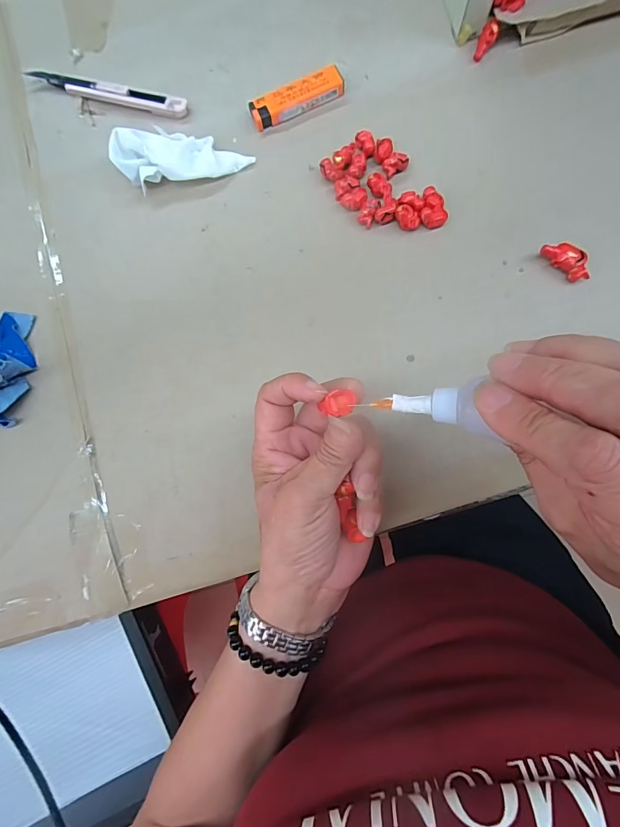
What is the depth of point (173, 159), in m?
0.305
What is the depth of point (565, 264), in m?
0.280
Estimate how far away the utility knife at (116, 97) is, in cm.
34.7
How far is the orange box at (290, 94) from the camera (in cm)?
33.3
